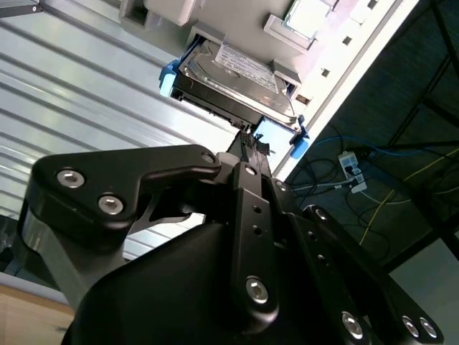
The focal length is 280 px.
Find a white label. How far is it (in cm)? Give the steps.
Position in the image: (232, 59)
Endpoints: (219, 52), (276, 82)
Apparent size = sqrt((276 - 219)**2 + (82 - 52)**2) = 64 px
Physical size ~ 6.1 cm
Distance from the camera = focal length * physical size / apparent size = 280 * 6.1 / 64 = 26.7 cm
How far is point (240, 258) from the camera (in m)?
0.071
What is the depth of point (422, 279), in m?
1.485
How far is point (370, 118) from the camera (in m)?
1.188
